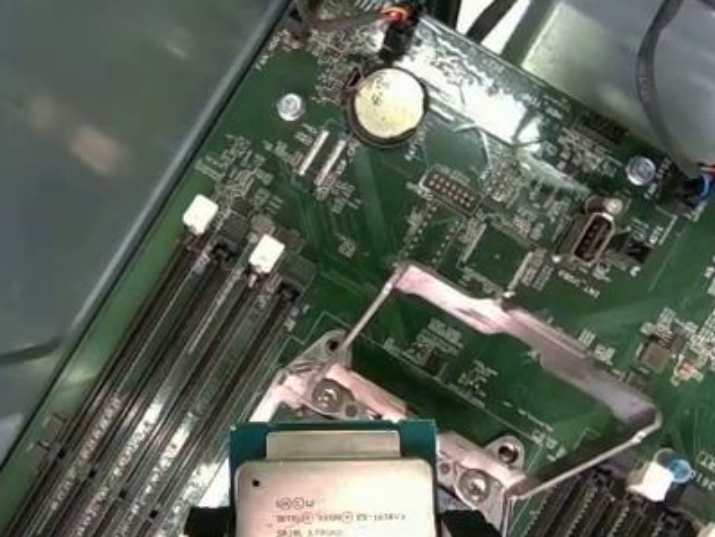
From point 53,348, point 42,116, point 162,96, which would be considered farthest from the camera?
point 53,348

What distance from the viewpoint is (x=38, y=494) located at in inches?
7.75

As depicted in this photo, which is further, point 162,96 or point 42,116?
point 162,96

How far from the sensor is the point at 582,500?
0.204 m

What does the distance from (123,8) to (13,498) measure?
0.150m

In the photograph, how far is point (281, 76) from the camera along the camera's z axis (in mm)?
204

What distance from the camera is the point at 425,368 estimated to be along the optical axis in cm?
20.5

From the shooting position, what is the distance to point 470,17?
0.224 metres

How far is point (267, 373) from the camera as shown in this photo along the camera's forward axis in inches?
7.90

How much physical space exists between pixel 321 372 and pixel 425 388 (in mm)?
31

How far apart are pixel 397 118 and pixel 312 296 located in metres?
0.056

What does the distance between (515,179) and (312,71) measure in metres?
0.066

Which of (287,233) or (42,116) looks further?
(287,233)

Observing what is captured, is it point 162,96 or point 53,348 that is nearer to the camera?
point 162,96

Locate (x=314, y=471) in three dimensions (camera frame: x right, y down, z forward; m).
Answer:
(-0.009, 0.043, 0.154)

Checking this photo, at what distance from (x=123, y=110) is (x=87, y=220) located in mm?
31

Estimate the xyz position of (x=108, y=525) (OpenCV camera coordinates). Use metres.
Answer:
(-0.070, 0.073, 0.198)

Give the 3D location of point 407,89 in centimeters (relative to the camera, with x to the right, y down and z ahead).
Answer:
(1.4, -5.0, 20.0)

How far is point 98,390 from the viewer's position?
197 mm

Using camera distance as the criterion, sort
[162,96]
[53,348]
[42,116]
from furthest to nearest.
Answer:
[53,348], [162,96], [42,116]

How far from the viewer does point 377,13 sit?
0.191m

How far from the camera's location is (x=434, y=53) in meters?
0.207

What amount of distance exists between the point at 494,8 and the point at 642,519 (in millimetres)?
153
